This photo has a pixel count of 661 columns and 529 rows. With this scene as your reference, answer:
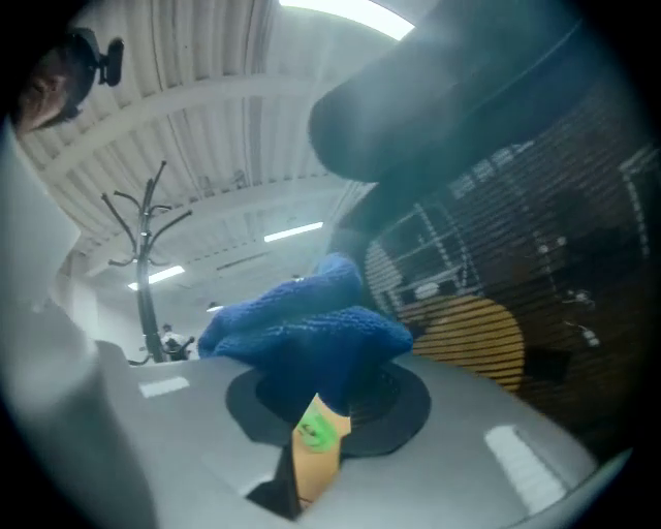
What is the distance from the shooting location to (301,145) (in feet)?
6.153

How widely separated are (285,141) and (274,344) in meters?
2.391

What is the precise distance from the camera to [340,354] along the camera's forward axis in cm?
7.5

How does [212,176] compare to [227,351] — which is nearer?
[227,351]

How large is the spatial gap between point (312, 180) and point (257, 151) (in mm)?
1119

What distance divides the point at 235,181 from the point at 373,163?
258.3 centimetres

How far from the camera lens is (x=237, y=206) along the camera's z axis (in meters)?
2.058

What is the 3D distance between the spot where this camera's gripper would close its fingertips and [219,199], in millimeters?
2712

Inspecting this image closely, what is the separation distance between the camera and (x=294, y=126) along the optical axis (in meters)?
1.559

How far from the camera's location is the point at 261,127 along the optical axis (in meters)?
1.385

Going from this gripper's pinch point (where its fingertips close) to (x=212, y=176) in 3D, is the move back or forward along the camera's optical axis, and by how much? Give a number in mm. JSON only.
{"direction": "forward", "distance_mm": 1535}

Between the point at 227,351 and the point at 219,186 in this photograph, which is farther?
the point at 219,186

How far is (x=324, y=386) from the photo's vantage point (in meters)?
0.077

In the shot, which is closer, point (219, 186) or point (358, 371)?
point (358, 371)

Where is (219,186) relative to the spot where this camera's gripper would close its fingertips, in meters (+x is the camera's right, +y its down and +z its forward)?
(-1.649, -1.160, 1.754)

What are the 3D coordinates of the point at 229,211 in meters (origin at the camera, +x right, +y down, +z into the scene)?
(-1.530, -0.756, 2.018)

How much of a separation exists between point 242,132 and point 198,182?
0.913 m

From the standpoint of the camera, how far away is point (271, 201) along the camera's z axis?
7.531 ft

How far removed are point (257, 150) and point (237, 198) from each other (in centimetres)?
80.2

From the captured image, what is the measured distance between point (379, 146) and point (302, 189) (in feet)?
8.838

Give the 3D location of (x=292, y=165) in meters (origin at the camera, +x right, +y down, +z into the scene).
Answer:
(-0.626, -1.511, 2.185)

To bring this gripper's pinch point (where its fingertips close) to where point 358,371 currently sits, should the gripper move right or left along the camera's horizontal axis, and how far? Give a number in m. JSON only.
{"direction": "right", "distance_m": 0.022}

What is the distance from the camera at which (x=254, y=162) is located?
1.822 m

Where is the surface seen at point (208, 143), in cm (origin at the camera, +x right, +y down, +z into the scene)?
(-140.0, -133.8, 121.4)

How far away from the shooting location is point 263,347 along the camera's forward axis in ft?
0.218
